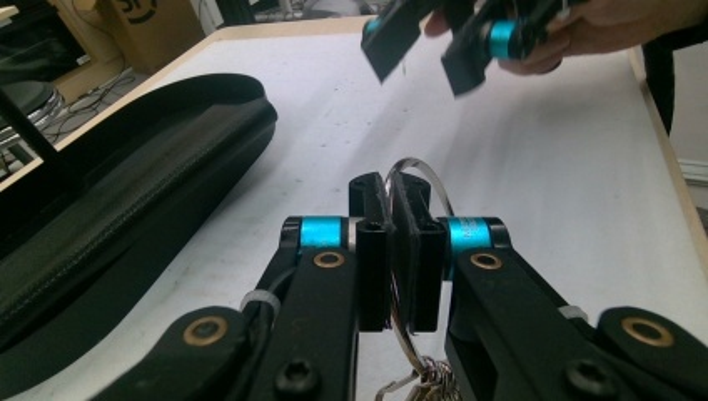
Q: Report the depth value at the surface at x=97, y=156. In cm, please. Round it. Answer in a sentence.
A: The camera is 32 centimeters from the surface at x=97, y=156.
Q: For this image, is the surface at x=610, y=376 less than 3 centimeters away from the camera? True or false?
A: false
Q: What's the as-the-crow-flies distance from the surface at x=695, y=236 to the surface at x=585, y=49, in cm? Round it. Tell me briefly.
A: approx 13 centimeters
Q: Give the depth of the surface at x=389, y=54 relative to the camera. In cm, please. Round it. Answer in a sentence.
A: The depth is 19 centimeters.
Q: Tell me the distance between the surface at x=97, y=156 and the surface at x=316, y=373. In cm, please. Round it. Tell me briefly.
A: approx 36 centimeters
